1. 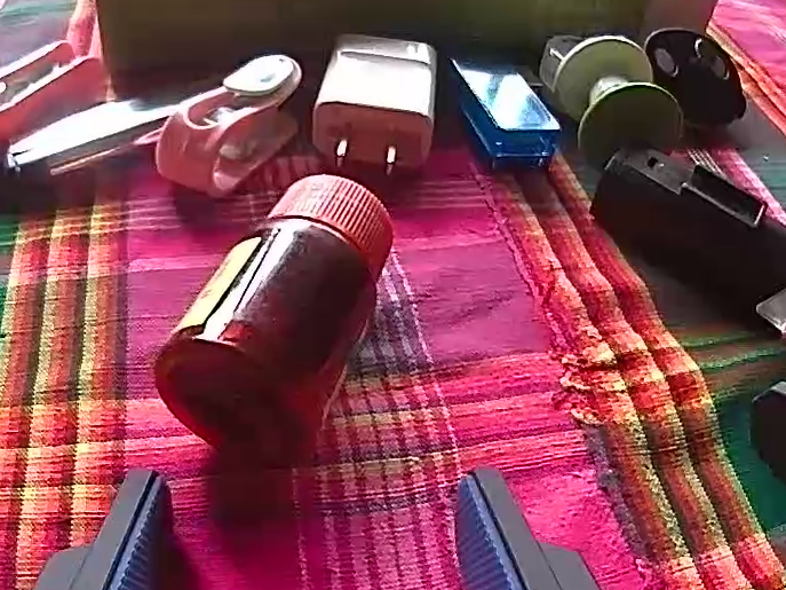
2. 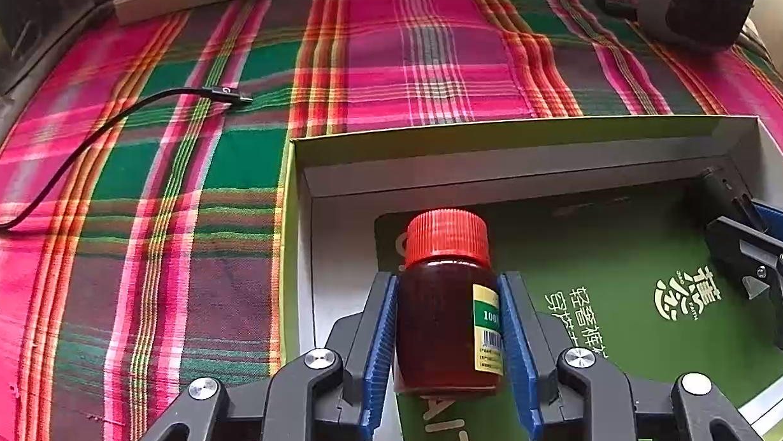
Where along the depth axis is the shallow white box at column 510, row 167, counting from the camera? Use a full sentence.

Relative to the camera, the shallow white box at column 510, row 167 sits at a depth of 16.1 cm.

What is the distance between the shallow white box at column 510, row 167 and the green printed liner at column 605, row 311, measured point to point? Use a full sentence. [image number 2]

The Euclidean distance from the shallow white box at column 510, row 167 to the green printed liner at column 605, row 311 measures 7.0 cm.

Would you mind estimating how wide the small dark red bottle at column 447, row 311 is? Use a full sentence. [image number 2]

The breadth of the small dark red bottle at column 447, row 311 is about 2.8 cm.

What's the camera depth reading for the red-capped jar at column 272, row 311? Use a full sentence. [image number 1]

From where the picture was taken, the red-capped jar at column 272, row 311 is about 12.1 cm away.

